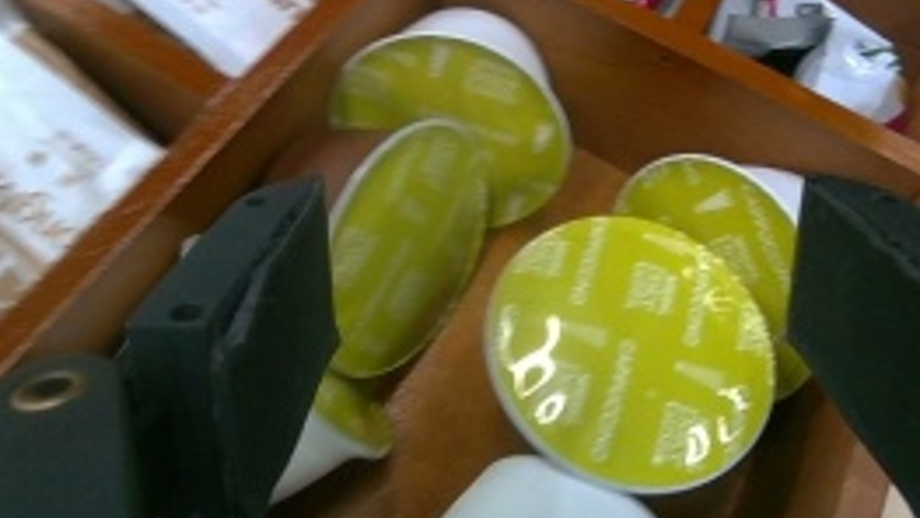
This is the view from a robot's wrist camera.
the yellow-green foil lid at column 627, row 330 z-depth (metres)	0.140
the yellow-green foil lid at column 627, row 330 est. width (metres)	0.053
